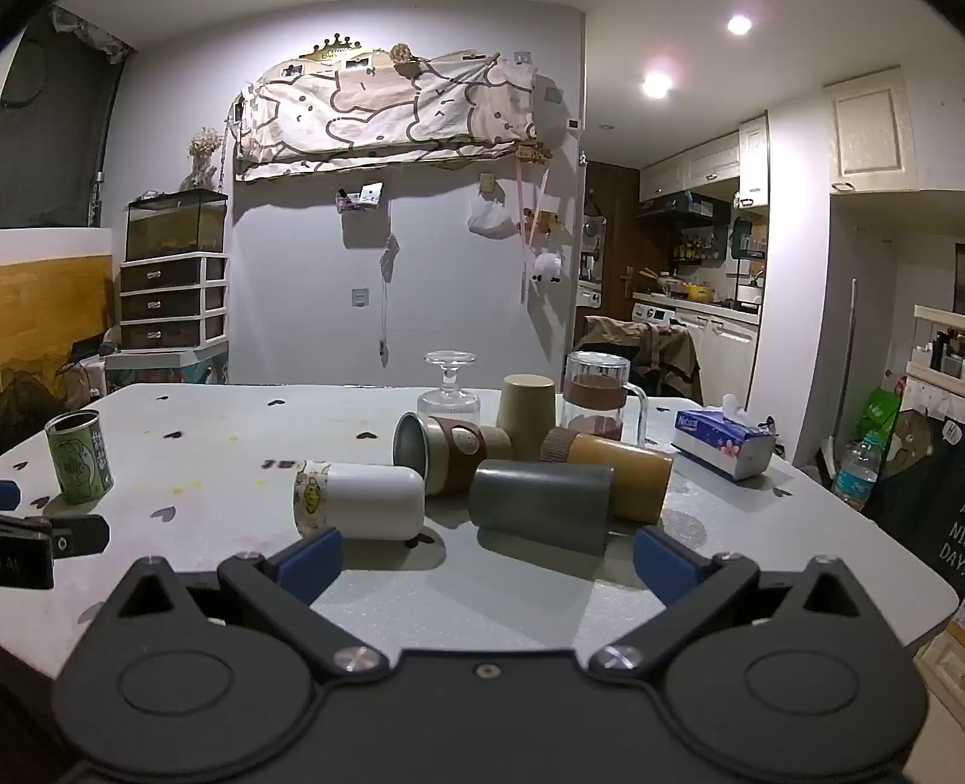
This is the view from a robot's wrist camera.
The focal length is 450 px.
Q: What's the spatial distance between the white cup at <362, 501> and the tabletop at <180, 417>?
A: About 47.6 cm.
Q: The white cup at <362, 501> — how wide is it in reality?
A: About 5.9 cm.
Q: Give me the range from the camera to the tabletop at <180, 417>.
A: About 58.3 cm.
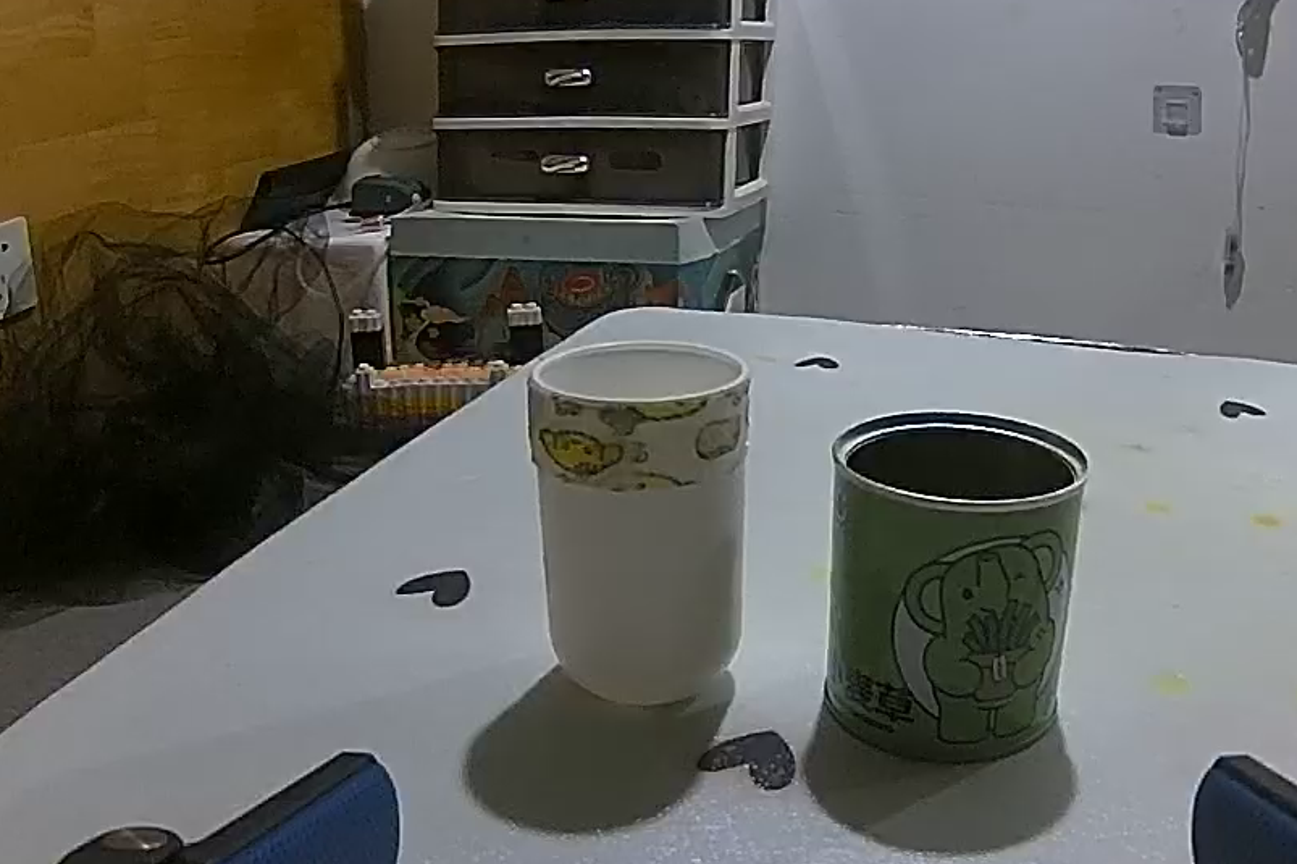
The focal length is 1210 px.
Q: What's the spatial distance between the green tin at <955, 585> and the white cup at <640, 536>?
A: About 8.8 cm.
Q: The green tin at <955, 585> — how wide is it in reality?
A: About 6.8 cm.
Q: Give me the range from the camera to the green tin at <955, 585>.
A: About 32.3 cm.
